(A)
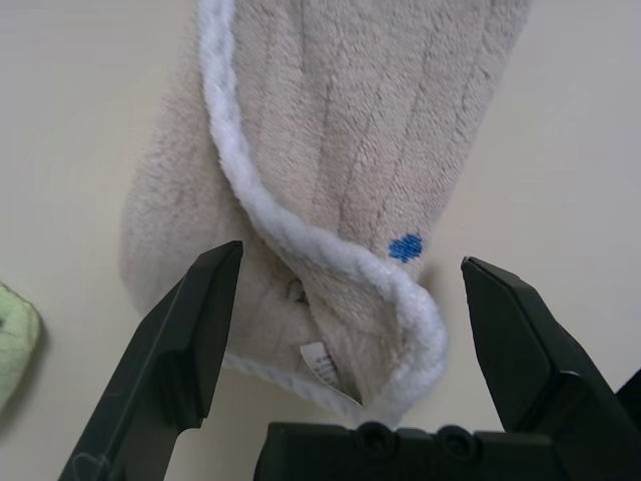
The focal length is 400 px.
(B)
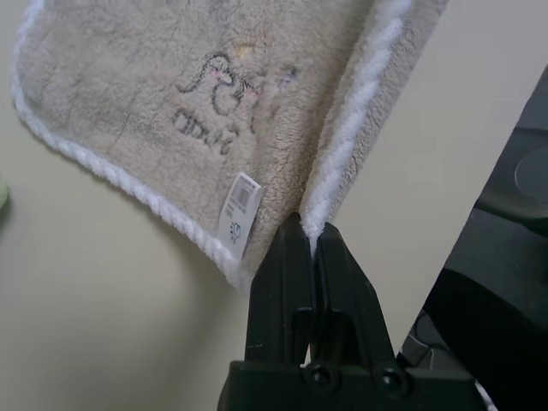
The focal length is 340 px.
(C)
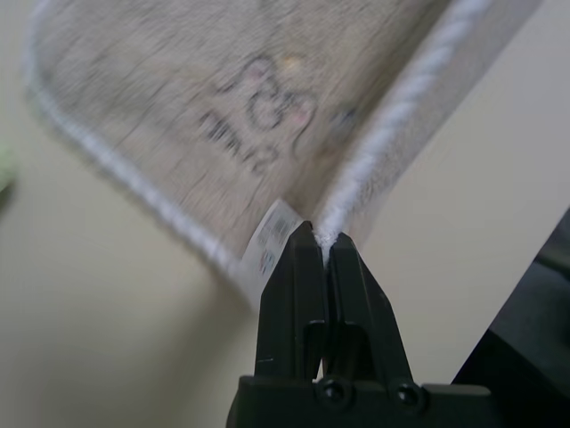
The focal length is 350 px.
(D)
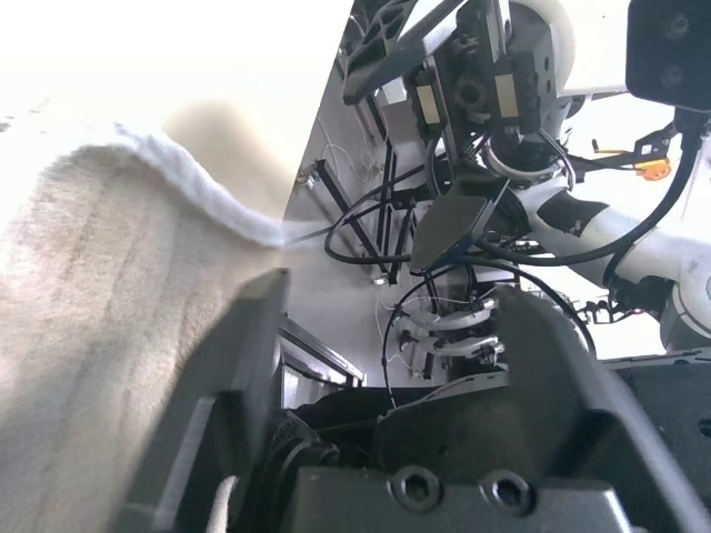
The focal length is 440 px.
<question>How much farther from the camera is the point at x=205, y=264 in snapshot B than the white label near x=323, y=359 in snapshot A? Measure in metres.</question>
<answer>0.030m</answer>
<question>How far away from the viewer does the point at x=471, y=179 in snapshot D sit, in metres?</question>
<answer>0.231m</answer>
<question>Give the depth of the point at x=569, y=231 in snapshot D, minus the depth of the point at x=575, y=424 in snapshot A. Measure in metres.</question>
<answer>0.285m</answer>
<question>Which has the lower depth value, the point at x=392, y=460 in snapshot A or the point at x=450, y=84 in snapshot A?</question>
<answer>The point at x=392, y=460 in snapshot A</answer>
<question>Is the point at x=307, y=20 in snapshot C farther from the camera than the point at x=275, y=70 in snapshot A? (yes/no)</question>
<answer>Yes</answer>
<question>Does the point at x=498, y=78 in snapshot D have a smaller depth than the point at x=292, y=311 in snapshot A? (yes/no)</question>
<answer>No</answer>
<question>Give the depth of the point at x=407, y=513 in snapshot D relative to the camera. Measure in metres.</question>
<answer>0.062m</answer>
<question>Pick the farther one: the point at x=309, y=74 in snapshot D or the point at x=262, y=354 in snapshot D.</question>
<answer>The point at x=309, y=74 in snapshot D</answer>
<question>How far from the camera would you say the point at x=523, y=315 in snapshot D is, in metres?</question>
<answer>0.118m</answer>
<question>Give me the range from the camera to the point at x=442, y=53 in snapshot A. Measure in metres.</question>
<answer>0.131m</answer>
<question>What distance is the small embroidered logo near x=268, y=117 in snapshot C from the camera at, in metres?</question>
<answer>0.171m</answer>
